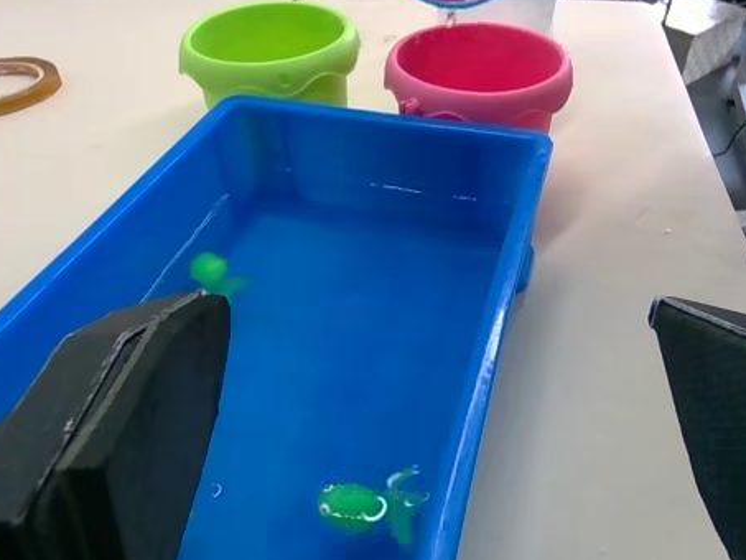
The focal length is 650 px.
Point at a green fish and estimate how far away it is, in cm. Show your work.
Position in the image: (356, 509)
Edges: (329, 485), (416, 509)
Size in the image = √((416 − 329)² + (509 − 485)²) = 90 px
Physical size ≈ 3.1 cm
Depth = focal length × physical size / size in the image = 650 × 3.1 / 90 = 22.4 cm
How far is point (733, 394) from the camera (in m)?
0.08
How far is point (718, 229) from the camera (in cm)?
37.5
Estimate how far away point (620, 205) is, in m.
0.40
